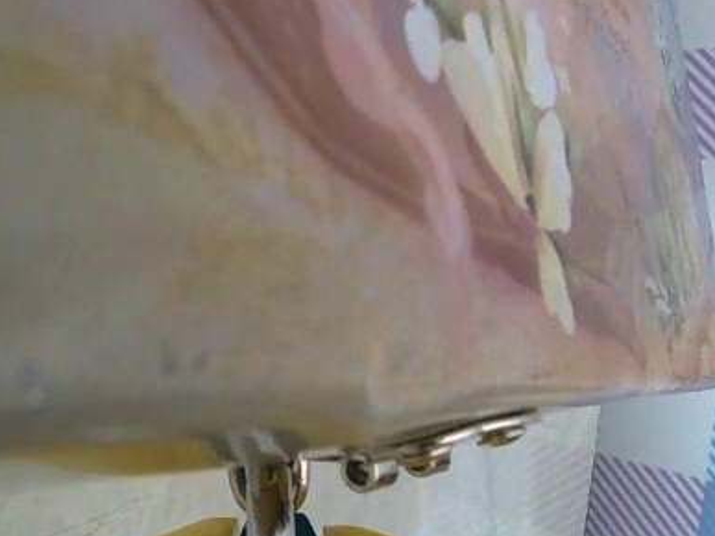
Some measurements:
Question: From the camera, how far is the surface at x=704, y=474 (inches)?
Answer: roughly 24.8 inches

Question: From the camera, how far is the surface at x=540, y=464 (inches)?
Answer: roughly 19.4 inches

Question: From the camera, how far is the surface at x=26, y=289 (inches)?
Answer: roughly 1.9 inches

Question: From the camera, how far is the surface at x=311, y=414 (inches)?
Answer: roughly 2.6 inches

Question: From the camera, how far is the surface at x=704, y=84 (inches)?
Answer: roughly 24.5 inches

